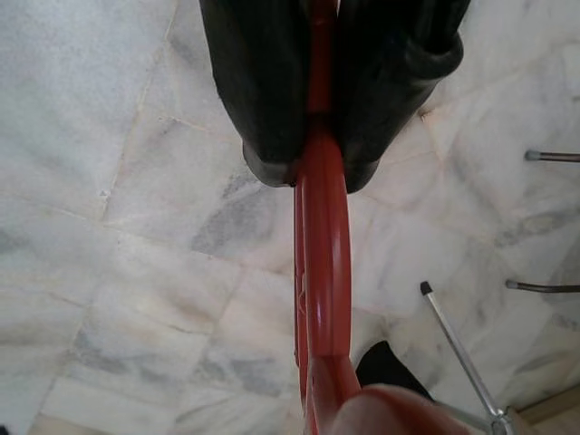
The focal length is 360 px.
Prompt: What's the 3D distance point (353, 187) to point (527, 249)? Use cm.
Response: 123.3 cm

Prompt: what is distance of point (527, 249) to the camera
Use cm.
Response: 108.6 cm

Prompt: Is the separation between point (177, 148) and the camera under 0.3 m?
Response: nope

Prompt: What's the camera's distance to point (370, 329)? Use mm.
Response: 1021 mm

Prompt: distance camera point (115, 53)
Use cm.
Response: 61.6 cm

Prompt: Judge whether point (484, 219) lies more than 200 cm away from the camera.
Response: nope

